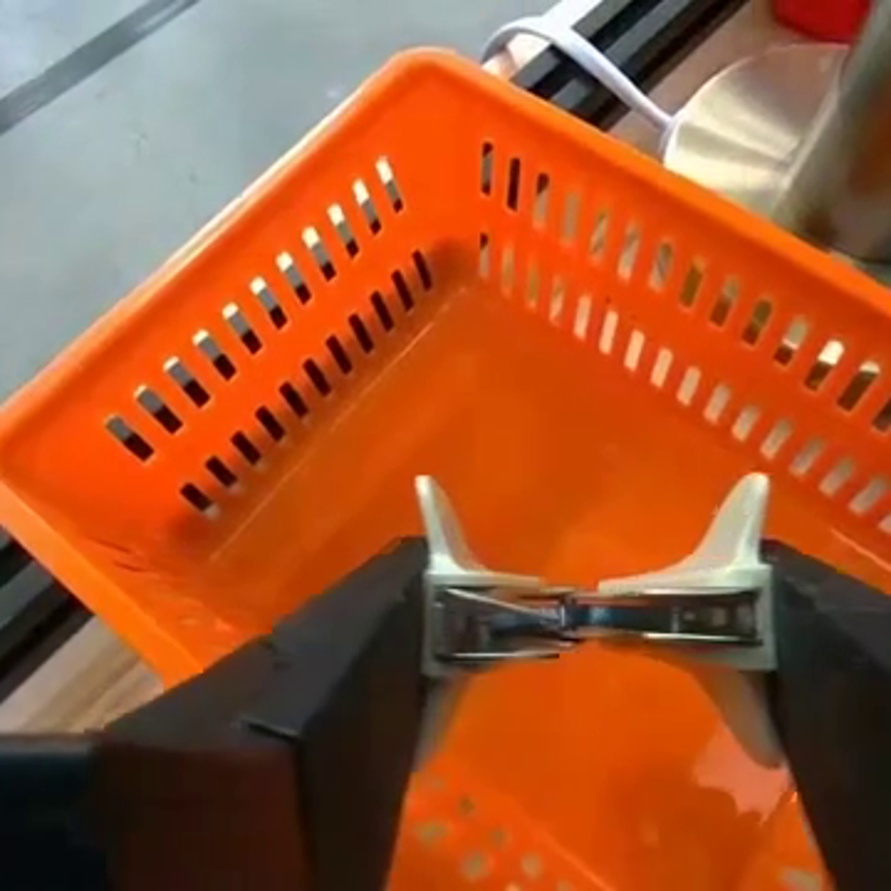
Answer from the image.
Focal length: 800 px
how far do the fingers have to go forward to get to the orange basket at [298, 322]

Around 6.6 cm.

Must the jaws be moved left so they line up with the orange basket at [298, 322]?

Yep.

